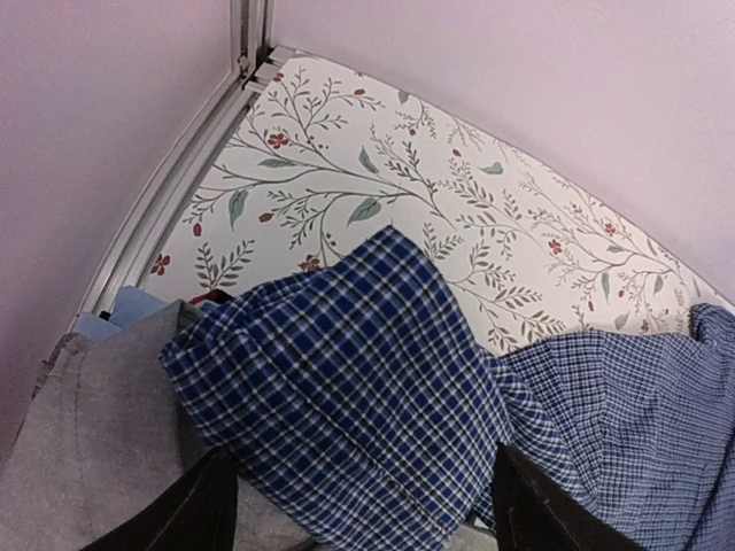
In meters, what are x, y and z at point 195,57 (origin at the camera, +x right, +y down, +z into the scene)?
(-0.143, -0.181, 0.280)

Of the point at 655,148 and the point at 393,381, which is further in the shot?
the point at 655,148

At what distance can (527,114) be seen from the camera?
1.074ft

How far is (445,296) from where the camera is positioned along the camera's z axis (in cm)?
11.3

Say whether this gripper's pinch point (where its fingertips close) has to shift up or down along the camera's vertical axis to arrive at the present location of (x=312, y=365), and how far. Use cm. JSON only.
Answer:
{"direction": "up", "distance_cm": 2.8}

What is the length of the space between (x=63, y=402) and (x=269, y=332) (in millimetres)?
92

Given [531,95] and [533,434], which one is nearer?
[533,434]

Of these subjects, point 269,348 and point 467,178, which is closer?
point 269,348

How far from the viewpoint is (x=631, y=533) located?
9.97 inches

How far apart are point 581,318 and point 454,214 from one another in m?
0.152

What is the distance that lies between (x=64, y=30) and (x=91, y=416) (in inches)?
7.15

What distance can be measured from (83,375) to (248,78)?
0.317 m

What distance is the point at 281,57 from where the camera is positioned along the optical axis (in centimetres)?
34.4

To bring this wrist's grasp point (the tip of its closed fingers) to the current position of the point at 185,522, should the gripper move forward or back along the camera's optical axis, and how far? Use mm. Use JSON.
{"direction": "back", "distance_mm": 32}

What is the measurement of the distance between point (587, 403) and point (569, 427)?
0.028 meters

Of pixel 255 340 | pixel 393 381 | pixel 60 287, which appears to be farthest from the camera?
pixel 60 287

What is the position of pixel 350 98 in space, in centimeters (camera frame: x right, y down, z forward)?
(-1.2, -15.4, 32.7)

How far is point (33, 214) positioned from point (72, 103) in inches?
2.66

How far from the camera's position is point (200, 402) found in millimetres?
89

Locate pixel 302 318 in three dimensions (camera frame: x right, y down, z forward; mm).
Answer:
(-16, 12, 99)

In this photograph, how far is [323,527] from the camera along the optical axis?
4.22 inches

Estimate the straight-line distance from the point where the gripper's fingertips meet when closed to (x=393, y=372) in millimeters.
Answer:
30

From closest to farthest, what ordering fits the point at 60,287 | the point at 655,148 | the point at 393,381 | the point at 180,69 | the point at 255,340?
the point at 255,340
the point at 393,381
the point at 60,287
the point at 180,69
the point at 655,148

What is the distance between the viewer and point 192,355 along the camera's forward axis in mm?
90

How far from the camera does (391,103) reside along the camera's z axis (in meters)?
0.336

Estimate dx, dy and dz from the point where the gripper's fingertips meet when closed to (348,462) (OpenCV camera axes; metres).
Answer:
(-0.005, 0.005, 0.013)

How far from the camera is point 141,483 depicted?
0.104 metres
